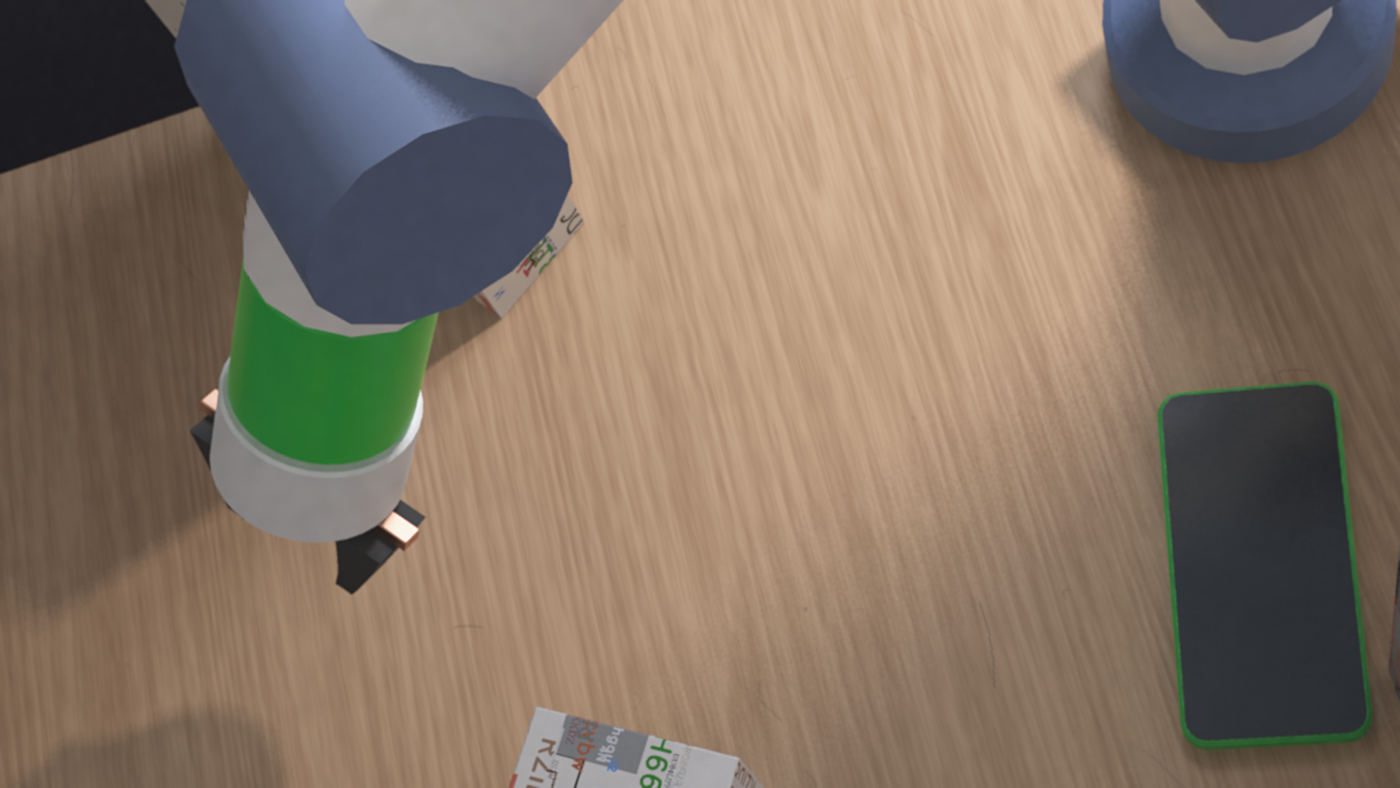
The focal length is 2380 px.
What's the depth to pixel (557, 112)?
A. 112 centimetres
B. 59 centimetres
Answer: A.
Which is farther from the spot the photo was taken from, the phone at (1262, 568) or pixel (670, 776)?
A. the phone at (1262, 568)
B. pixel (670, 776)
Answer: A.
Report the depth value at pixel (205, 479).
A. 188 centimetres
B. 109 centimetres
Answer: B.
